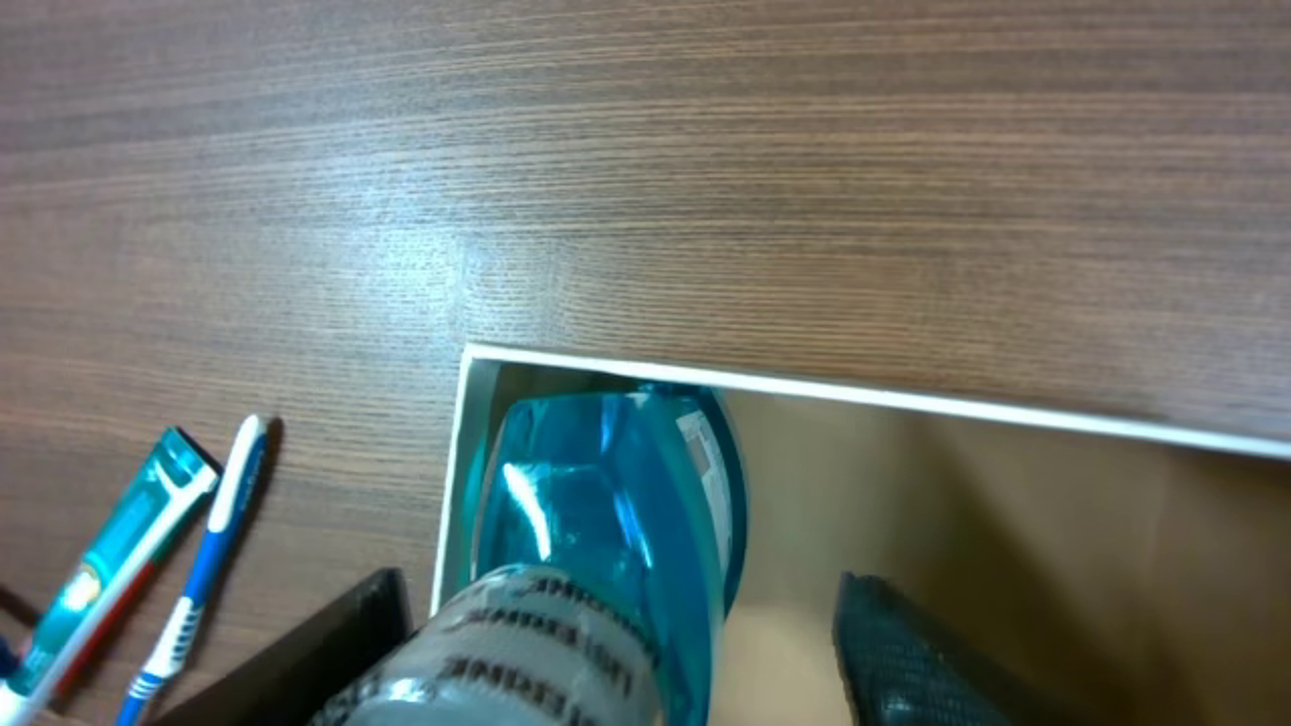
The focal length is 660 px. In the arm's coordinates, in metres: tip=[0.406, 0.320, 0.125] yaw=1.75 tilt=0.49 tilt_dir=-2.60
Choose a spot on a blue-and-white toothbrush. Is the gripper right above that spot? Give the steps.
Blue-and-white toothbrush: at (164, 664)
Where the gripper would land: (637, 601)
Gap right in the picture ≈ -0.221 m
Gap up in the picture ≈ -0.085 m
Picture right, in the arm's axes = (cos(yaw), sin(yaw)) = (cos(1.75), sin(1.75)) = (-0.178, 0.984)
Picture up, in the arm's axes = (-sin(yaw), cos(yaw)) = (-0.984, -0.178)
Move = gap right · picture right + gap up · picture up = -0.221 · (-0.178, 0.984) + (-0.085) · (-0.984, -0.178) = (0.123, -0.202) m
New position = tip + move = (0.406, 0.320) + (0.123, -0.202) = (0.529, 0.118) m
Length of the move = √(0.123² + (-0.202)²) = 0.237 m
Lined up (within 0.02 m)? 0.237 ≥ 0.02, so no
